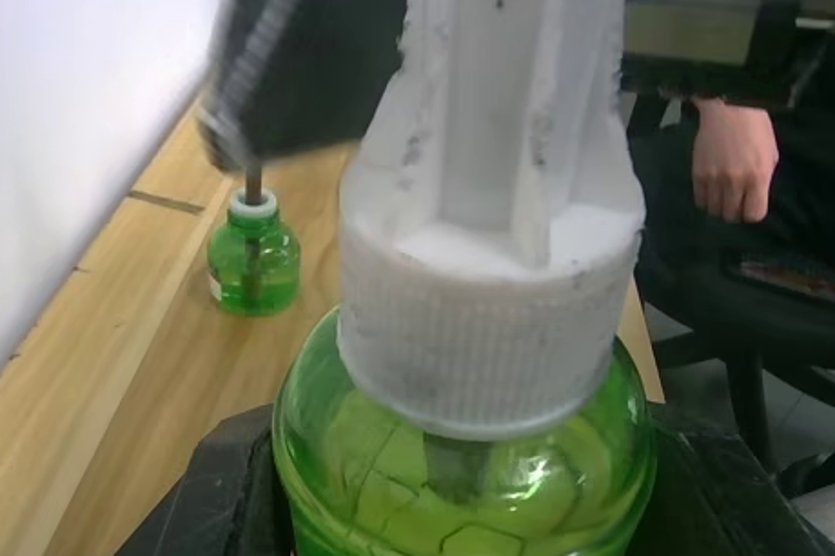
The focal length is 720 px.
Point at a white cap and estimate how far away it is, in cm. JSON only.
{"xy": [492, 204], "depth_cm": 5.4}
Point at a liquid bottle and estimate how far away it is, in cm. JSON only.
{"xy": [465, 455], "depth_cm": 6.3}
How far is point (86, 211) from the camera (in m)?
0.377
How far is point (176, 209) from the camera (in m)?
0.404
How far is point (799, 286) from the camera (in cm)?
85.0
